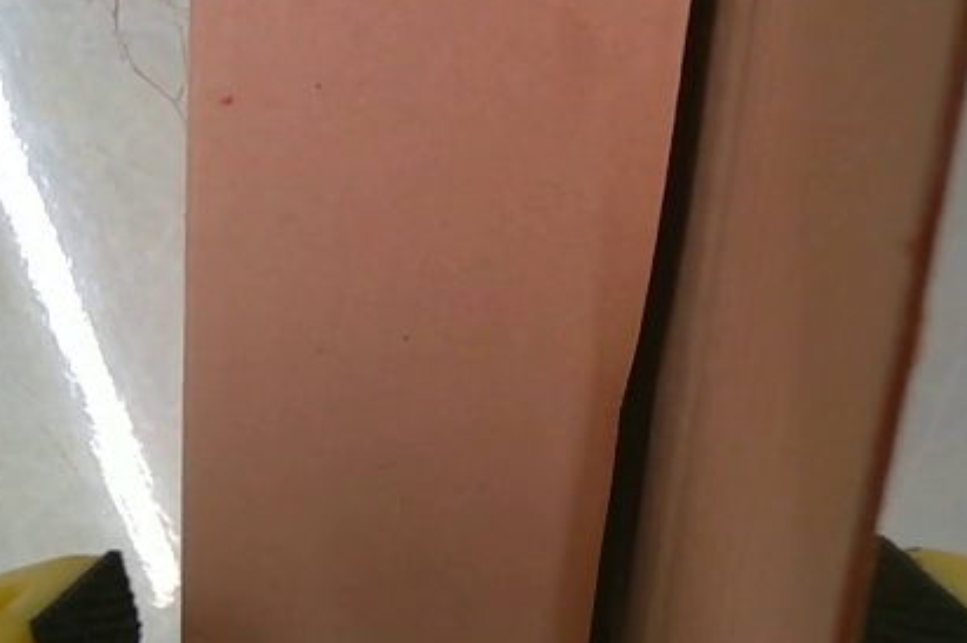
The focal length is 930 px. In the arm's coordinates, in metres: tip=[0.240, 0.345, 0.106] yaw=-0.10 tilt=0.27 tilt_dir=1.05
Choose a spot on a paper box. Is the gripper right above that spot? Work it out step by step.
Paper box: at (421, 346)
Where the gripper would land: (494, 602)
Offset right in the picture ≈ -0.007 m
Offset up in the picture ≈ 0.029 m
Picture right, in the arm's axes = (cos(yaw), sin(yaw)) = (cos(-0.10), sin(-0.10)) = (0.995, -0.100)
Picture up, in the arm's axes = (-sin(yaw), cos(yaw)) = (0.100, 0.995)
Move = offset right × picture right + offset up × picture up = -0.007 × (0.995, -0.100) + 0.029 × (0.100, 0.995) = (-0.004, 0.030) m
New position = tip + move = (0.240, 0.345) + (-0.004, 0.030) = (0.236, 0.375) m
Length of the move = √((-0.004)² + 0.030²) = 0.030 m
Lined up (within 0.02 m)? 0.030 ≥ 0.02, so no
